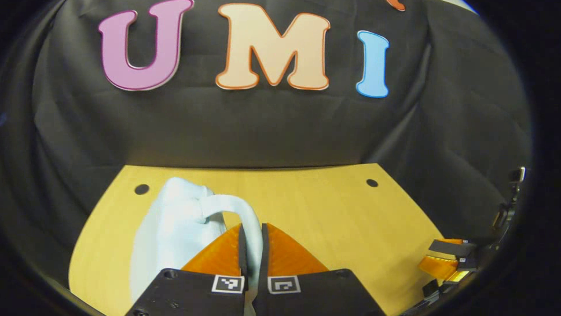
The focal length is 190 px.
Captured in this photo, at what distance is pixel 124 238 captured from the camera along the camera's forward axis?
1.003 feet

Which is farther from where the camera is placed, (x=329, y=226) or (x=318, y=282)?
(x=329, y=226)

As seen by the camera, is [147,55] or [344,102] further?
[344,102]

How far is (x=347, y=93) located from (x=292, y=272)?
0.633 metres

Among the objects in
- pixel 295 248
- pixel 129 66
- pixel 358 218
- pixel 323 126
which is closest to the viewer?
pixel 295 248

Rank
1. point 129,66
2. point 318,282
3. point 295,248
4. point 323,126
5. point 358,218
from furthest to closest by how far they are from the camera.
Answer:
1. point 323,126
2. point 358,218
3. point 129,66
4. point 295,248
5. point 318,282

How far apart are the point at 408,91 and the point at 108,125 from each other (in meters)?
1.221

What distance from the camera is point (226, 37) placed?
0.372 meters

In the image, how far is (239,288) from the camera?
0.059m

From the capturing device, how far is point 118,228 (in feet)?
1.057

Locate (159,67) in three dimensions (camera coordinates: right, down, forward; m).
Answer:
(-0.321, -0.278, 0.365)

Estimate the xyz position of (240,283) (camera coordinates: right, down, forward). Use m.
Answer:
(-0.015, 0.063, 0.063)

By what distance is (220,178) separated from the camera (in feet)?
1.991

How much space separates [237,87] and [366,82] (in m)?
0.455

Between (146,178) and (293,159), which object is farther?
(293,159)

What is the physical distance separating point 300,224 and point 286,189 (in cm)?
16.1

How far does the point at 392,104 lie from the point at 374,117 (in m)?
0.125

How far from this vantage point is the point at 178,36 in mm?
325

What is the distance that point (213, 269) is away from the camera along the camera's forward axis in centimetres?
7.6

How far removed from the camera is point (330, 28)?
42.3 cm

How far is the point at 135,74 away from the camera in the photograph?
1.148ft

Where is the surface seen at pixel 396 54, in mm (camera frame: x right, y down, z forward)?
(503, -466, 539)
